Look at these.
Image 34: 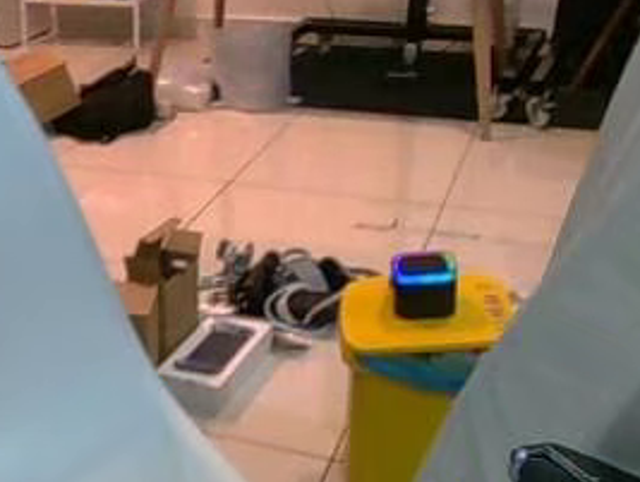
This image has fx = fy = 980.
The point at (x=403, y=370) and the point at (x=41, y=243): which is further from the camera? point at (x=403, y=370)
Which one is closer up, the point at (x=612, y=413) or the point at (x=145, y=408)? point at (x=612, y=413)
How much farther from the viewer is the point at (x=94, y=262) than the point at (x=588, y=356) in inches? 24.9
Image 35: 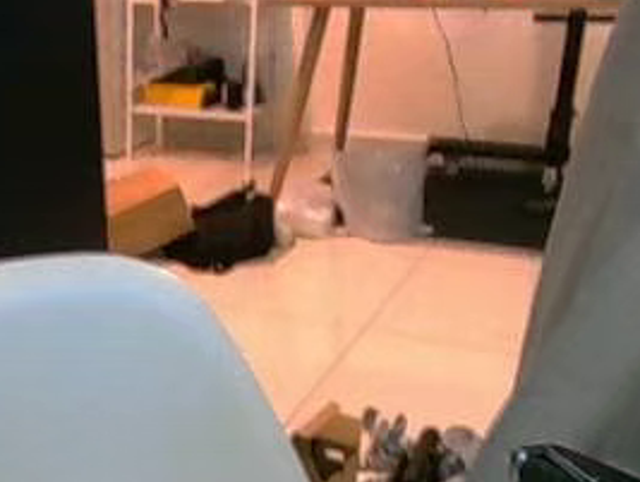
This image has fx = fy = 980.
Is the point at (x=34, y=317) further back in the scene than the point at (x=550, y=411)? Yep
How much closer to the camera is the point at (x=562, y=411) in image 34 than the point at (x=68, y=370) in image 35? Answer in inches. 10.6
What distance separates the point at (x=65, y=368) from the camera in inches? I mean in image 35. 15.5
